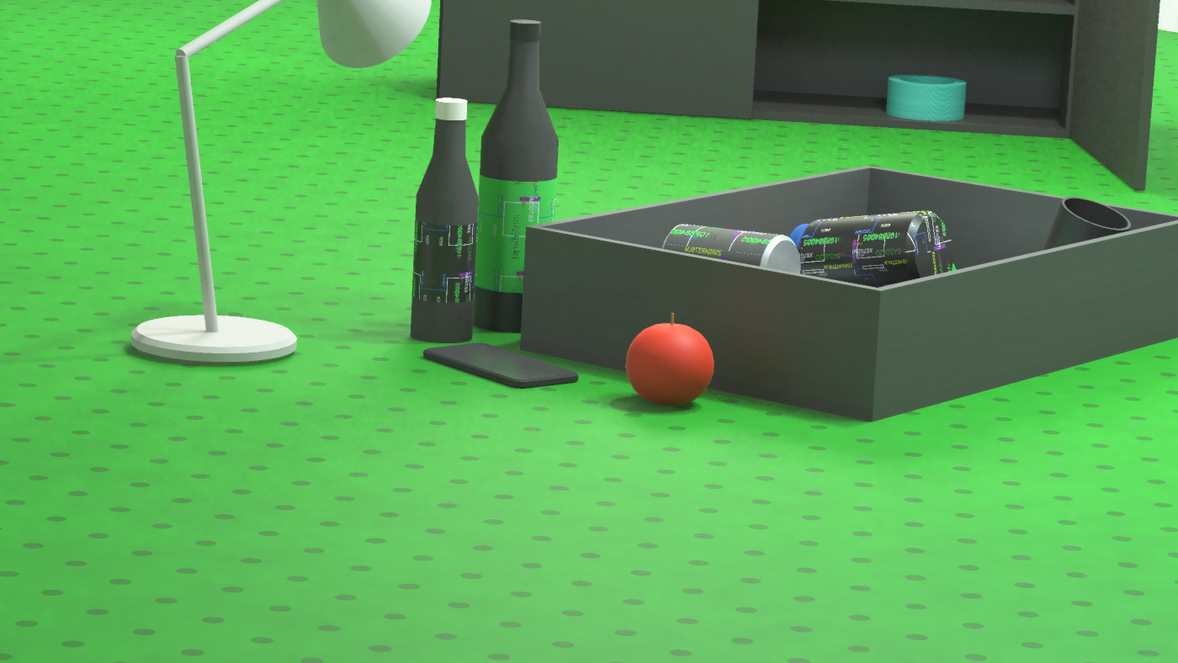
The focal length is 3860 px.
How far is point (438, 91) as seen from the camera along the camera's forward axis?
17.389 ft

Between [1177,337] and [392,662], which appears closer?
[392,662]

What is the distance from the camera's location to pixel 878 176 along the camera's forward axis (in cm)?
412.7

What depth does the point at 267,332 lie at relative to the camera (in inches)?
142.72

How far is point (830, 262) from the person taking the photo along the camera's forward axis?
3670 mm

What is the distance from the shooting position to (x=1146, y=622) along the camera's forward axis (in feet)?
9.346

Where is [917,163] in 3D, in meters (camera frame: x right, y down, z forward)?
(0.422, -0.216, 4.962)

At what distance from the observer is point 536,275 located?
367.1 centimetres

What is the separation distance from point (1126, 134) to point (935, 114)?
44.5 centimetres

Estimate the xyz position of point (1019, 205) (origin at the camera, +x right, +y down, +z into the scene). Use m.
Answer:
(0.449, -0.131, 4.027)

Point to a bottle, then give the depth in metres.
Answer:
(445, 235), 3.685 metres

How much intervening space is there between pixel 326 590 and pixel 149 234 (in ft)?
4.703

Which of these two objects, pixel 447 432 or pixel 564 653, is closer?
pixel 564 653

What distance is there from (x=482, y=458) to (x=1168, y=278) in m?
0.935

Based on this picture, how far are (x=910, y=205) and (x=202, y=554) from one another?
1.393 meters

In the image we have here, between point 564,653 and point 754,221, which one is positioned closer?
point 564,653

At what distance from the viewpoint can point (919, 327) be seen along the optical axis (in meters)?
3.503

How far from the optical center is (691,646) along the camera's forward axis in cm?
272.5
